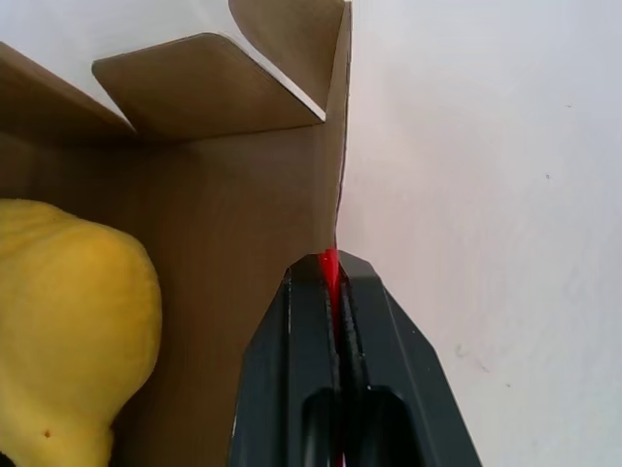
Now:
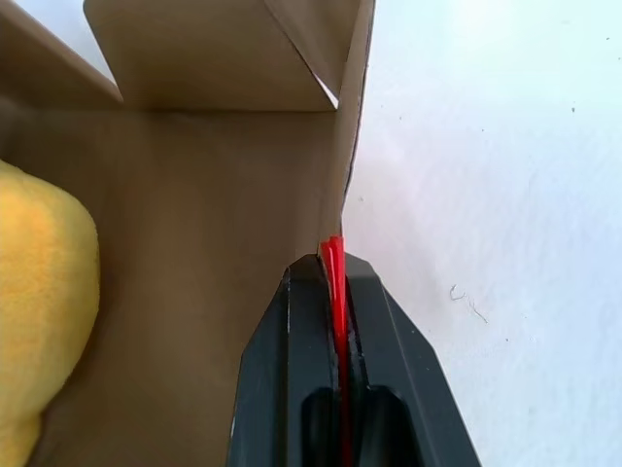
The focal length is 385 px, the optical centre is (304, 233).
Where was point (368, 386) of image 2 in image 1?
on the gripper
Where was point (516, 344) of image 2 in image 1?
[519, 378]
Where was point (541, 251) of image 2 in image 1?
[533, 293]
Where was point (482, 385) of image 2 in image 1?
[494, 417]
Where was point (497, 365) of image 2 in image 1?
[505, 398]
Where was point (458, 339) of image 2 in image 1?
[470, 378]
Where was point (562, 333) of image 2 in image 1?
[557, 364]
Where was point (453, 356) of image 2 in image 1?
[467, 394]
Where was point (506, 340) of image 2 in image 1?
[511, 375]
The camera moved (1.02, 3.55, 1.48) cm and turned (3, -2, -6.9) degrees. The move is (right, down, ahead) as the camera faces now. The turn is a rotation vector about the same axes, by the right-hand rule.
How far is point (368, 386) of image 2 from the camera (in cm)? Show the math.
Match in image 1: it moves with the camera, so can't triangulate
Depth by eye ≈ 5.7 cm
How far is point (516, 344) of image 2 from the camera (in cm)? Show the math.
Match in image 1: (519, 378)
Lens distortion: small
With the camera's turn undone = (519, 378) rotated by (-3, 2, 6.9) degrees = (521, 432)
Disparity in y = 432 - 344 = 88 px
Pixels from centre = 432 - 233 = 199 px
Depth = (focal length × move down - pixels from centre × move ahead) / disparity = (385 × 3.55 - 199 × 1.48) / 88 = (1366.75 - 294.52) / 88 = 1072.23 / 88 = 12.2 cm
